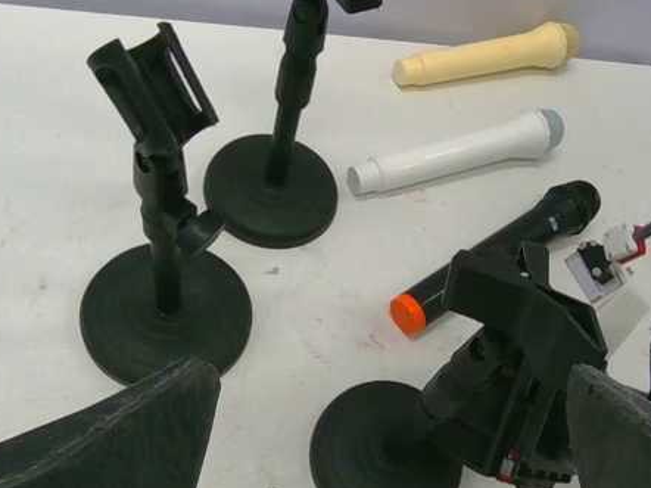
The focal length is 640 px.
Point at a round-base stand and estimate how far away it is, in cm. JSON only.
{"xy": [139, 339], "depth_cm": 42.6}
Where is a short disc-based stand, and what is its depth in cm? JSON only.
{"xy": [164, 305], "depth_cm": 43.0}
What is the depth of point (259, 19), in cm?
63.4
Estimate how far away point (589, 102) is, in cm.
73.9
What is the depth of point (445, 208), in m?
0.59
